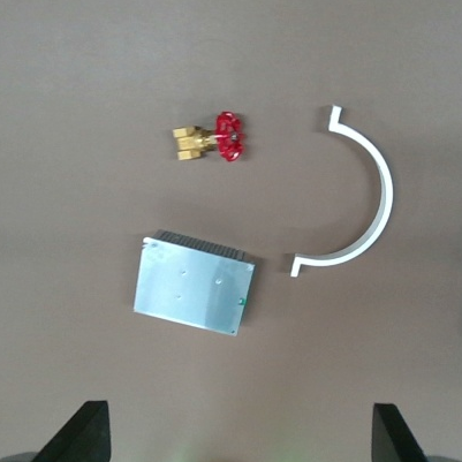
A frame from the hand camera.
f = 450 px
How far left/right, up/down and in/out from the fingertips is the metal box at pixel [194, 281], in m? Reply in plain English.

The three-part move needed to put the fingertips on the metal box is 0.078 m left, 0.003 m up and 0.363 m forward.

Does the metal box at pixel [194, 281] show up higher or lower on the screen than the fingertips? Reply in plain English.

In the camera image, the metal box at pixel [194, 281] appears higher than the fingertips.

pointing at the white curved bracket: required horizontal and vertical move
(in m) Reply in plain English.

Aiming the tool tip at the white curved bracket without moving forward requires 0.122 m right and 0.051 m up.

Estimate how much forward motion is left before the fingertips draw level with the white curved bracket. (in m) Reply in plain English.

Looking down the gripper's axis, the fingertips are behind the white curved bracket by 0.357 m.

